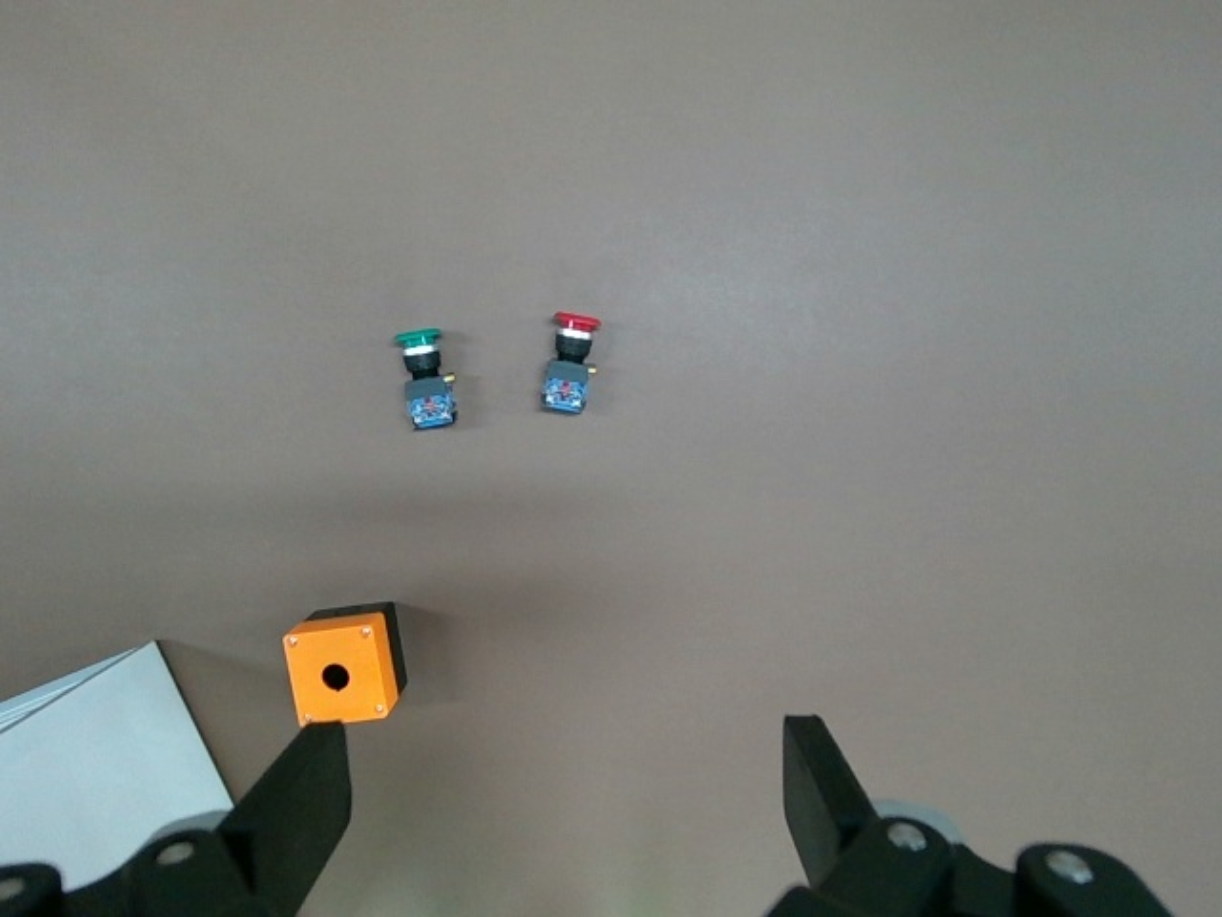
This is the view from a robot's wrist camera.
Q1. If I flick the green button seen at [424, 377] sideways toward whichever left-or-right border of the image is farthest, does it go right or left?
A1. right

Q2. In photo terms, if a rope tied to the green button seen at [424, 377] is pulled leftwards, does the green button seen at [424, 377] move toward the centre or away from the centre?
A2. away from the centre

